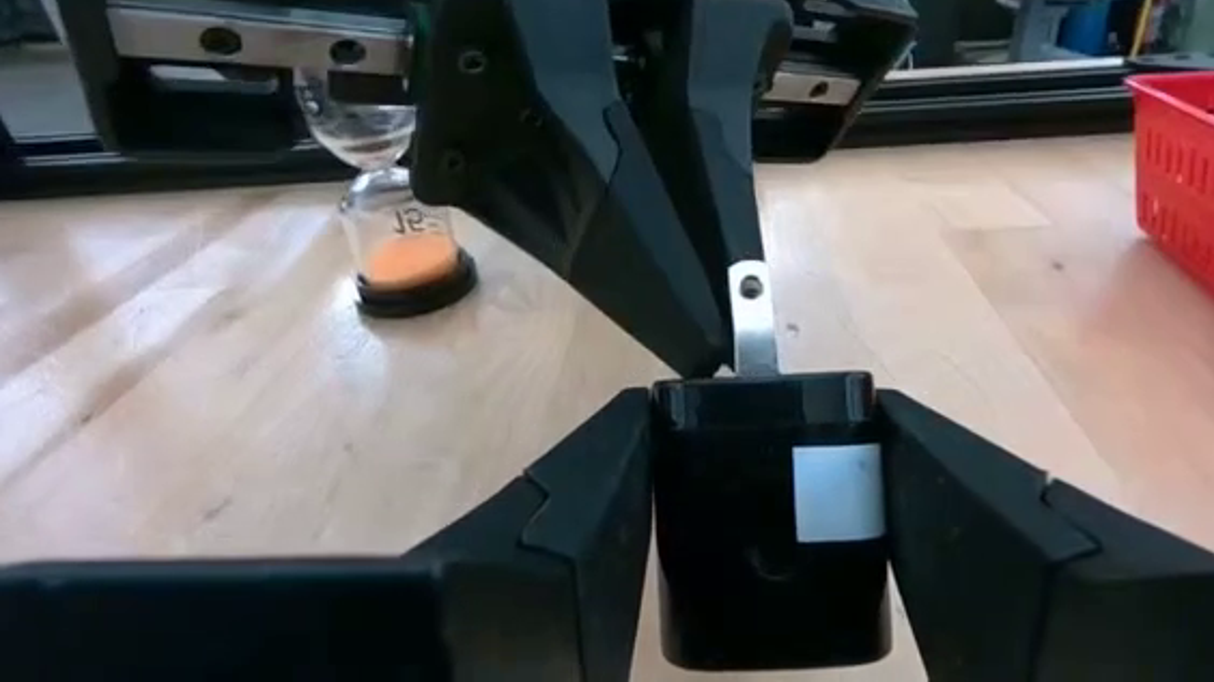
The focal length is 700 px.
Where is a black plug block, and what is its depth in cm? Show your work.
Location: (765, 530)
Opposite edges: (658, 525), (886, 513)
Span in pixels = sqrt((886 - 658)**2 + (525 - 513)**2) = 228 px
Physical span ~ 3.0 cm
Depth = focal length * physical span / span in pixels = 700 * 3.0 / 228 = 9.2 cm
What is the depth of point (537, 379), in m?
0.215
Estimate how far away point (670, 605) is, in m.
0.091
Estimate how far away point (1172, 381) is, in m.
0.191
